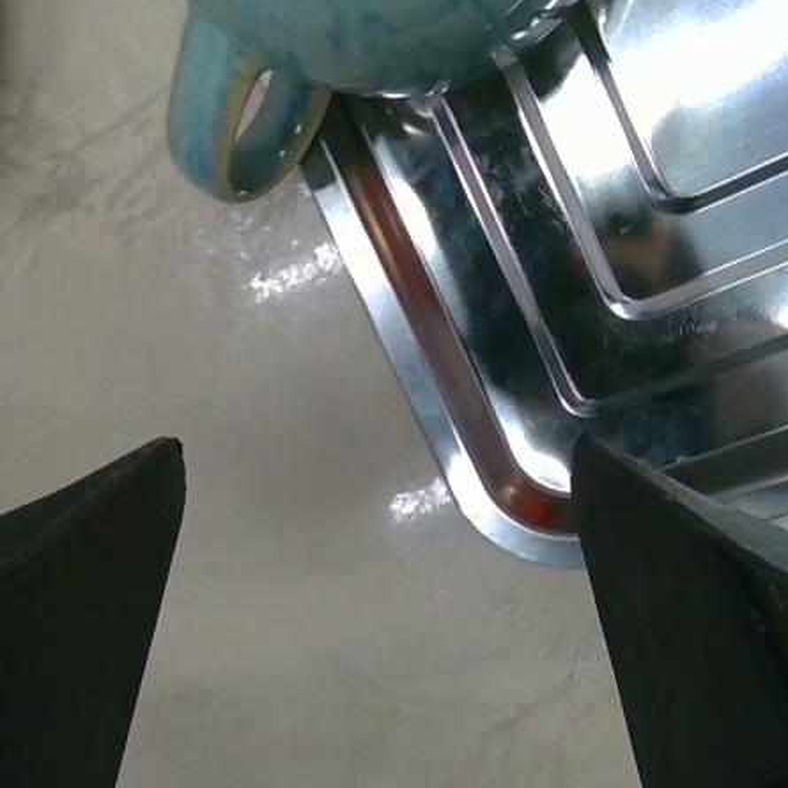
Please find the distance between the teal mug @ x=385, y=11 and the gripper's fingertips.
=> About 9 centimeters.
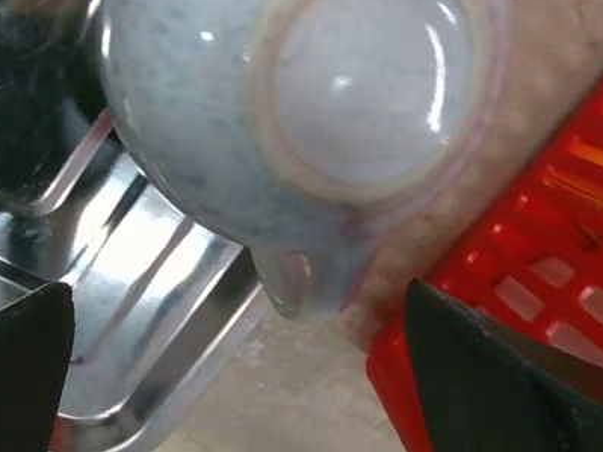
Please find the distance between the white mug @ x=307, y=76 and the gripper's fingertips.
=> About 6 centimeters.
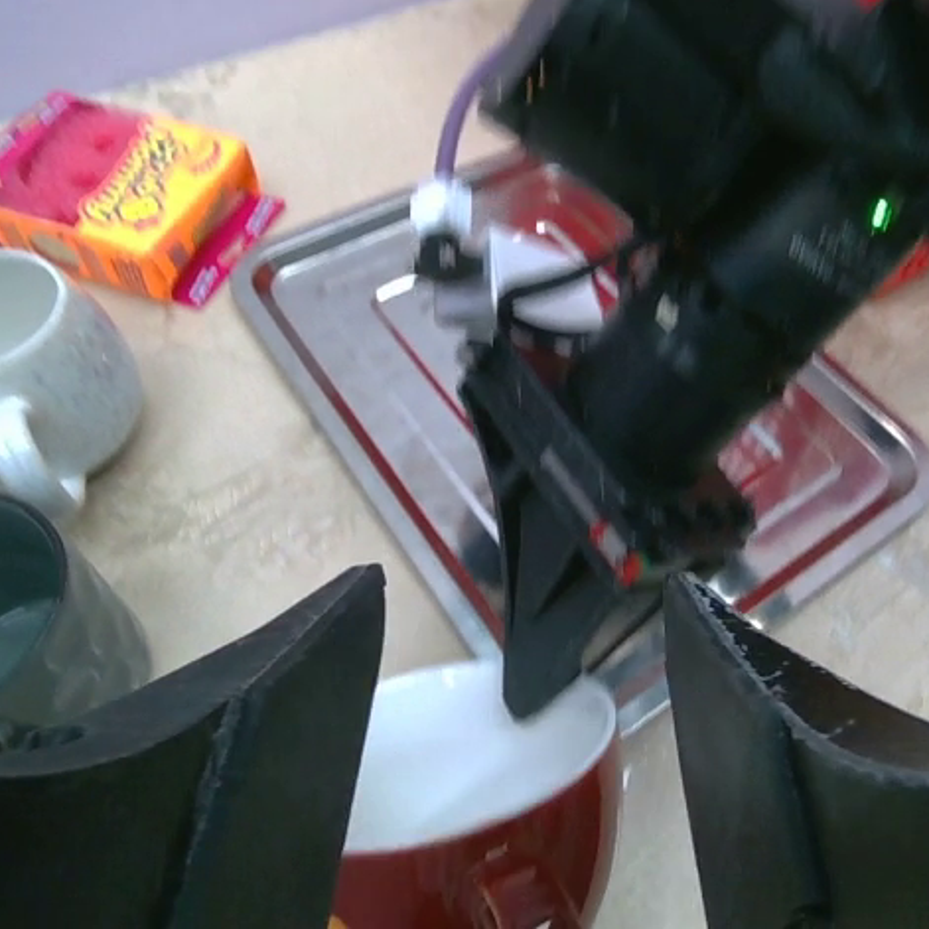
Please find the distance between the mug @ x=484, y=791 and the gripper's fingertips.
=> About 15 centimeters.
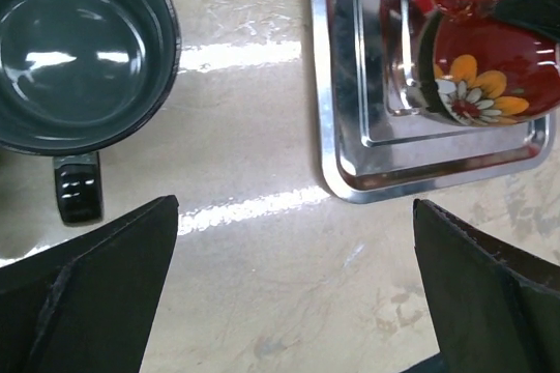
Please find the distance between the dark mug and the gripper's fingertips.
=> About 16 centimeters.
